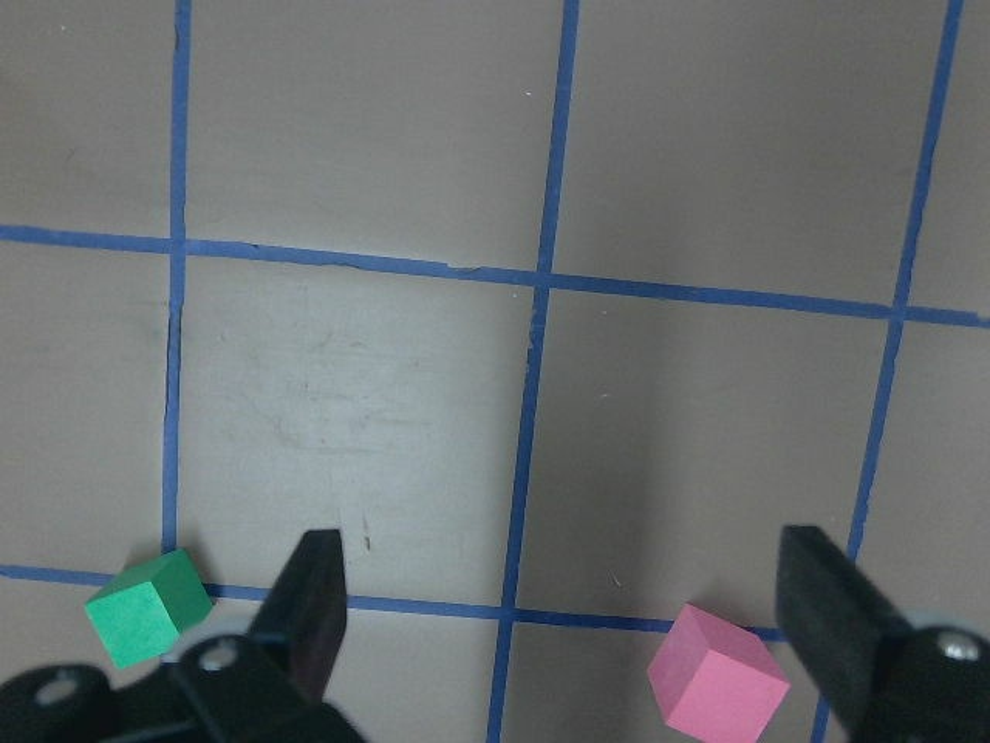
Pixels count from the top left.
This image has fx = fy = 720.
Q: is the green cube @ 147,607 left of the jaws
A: yes
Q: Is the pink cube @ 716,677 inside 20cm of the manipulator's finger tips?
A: no
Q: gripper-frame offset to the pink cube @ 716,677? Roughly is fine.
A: right 12cm, down 22cm, forward 27cm
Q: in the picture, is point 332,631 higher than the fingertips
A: no
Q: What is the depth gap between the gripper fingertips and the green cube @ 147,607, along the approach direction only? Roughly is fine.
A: approximately 26cm
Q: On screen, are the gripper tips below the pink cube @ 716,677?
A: no
